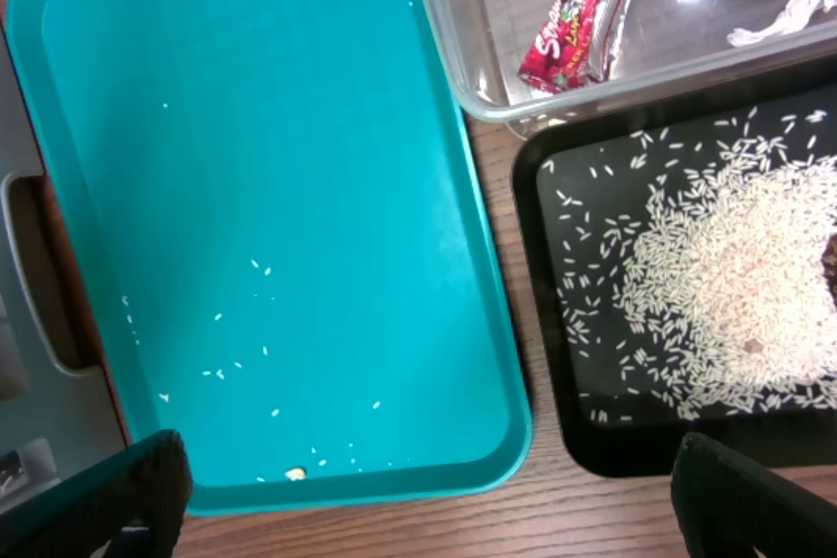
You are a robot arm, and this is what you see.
the red wrapper vertical offset from gripper line, tool frame: 0.08 m up
the red wrapper depth estimate: 0.26 m
left or right from the fingertips to the red wrapper: Right
